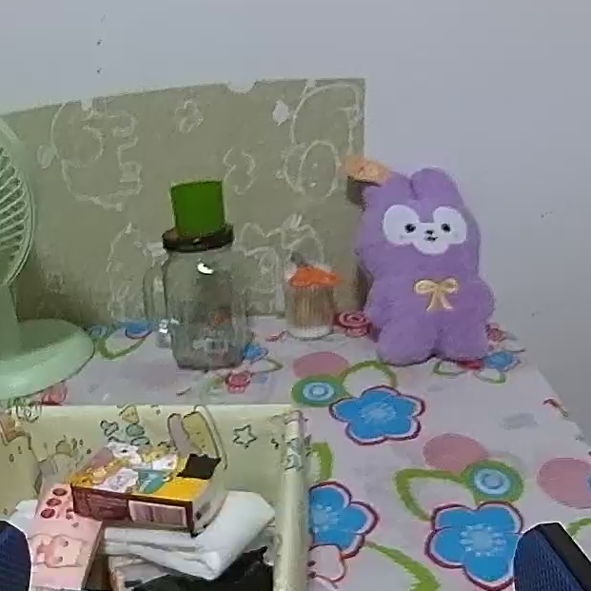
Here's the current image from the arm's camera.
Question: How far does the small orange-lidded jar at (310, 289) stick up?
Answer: 7.8 centimeters

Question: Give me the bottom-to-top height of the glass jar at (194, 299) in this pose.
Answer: 12.4 centimeters

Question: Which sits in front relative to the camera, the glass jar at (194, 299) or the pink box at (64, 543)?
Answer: the pink box

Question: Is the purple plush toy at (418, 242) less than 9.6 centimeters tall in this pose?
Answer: no

